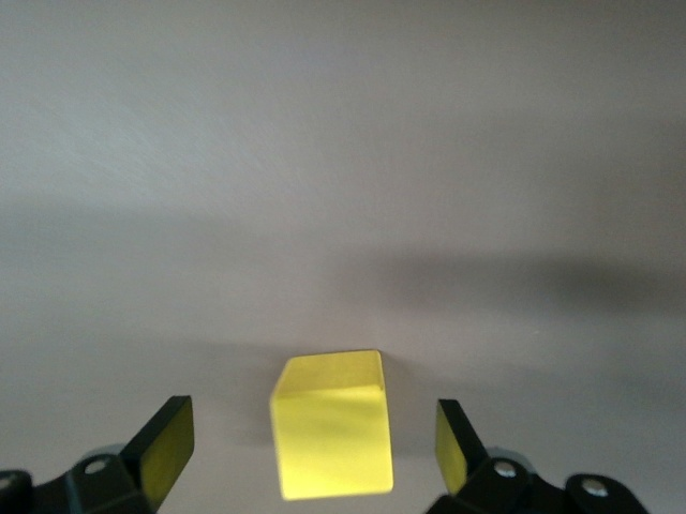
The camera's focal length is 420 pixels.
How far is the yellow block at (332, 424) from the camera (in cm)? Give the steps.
Actual size ≈ 5.1 cm
Edge pixels: (273, 430), (389, 420)
Size in pixels = √((389 − 273)² + (430 − 420)²) = 116 px
Depth = focal length × actual size / size in pixels = 420 × 5.1 / 116 = 18.5 cm
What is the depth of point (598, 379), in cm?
22.3
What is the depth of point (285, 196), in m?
0.217
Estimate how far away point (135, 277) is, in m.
0.224
